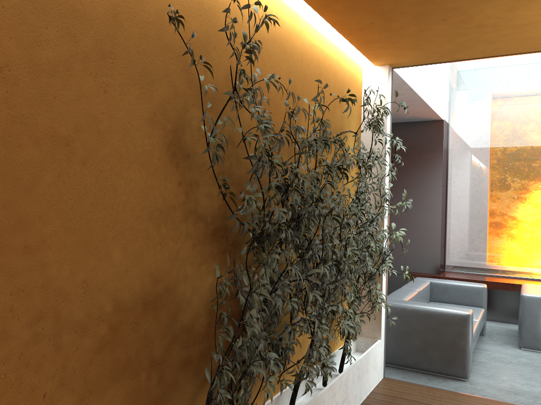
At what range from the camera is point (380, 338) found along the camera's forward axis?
14.5ft

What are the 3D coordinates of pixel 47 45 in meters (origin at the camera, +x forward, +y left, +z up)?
(1.59, 0.76, 0.53)

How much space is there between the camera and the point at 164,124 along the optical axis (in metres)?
2.10

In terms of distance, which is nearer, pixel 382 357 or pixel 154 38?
pixel 154 38

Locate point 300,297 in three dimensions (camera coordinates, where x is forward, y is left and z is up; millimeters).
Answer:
(2830, -183, -573)

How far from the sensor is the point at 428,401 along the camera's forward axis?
400 centimetres

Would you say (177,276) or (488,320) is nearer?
(177,276)

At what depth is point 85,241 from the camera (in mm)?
1745

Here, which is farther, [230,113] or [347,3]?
[347,3]

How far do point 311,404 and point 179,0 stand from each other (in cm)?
249

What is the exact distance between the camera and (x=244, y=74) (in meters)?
2.24

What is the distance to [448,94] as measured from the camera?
24.8ft

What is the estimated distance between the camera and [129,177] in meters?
1.93

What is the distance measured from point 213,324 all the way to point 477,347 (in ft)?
14.2

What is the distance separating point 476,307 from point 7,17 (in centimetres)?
600

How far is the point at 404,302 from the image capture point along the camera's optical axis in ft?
15.9

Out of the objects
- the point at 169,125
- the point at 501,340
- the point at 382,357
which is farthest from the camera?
the point at 501,340

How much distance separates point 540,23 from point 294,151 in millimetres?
1987

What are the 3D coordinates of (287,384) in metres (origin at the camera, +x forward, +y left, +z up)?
(2.86, -0.10, -1.11)

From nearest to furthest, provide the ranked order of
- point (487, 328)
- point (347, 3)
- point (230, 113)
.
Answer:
point (230, 113)
point (347, 3)
point (487, 328)

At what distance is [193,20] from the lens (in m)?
2.26

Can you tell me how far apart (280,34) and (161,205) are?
1554 mm

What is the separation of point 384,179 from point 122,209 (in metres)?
3.03
